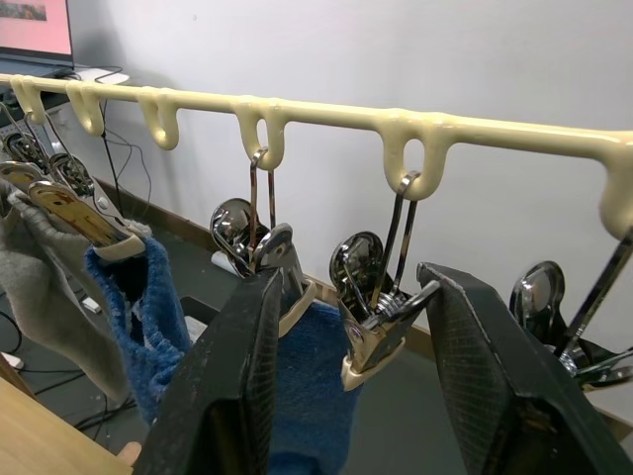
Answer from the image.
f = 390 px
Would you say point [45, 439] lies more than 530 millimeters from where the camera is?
Nope
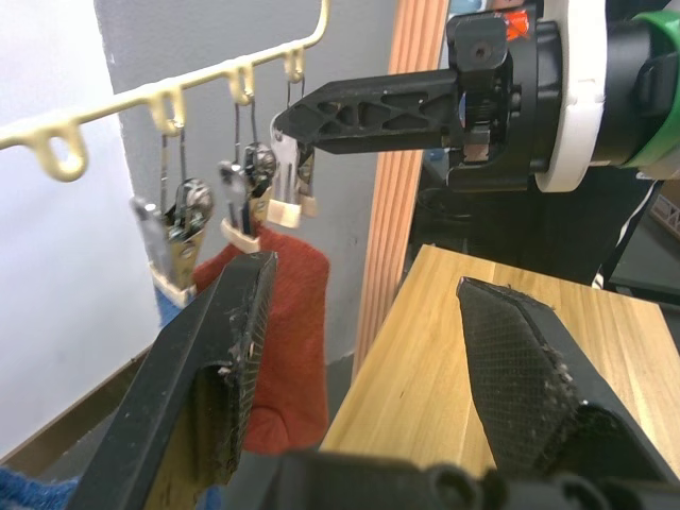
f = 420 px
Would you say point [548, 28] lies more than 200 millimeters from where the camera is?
Nope
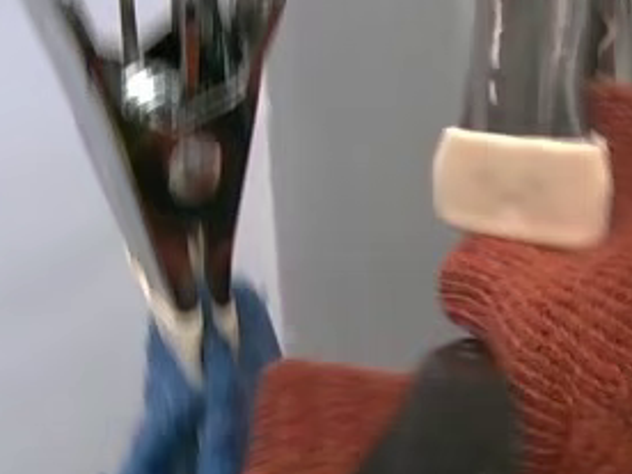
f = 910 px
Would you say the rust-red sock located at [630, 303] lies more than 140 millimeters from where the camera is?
Nope
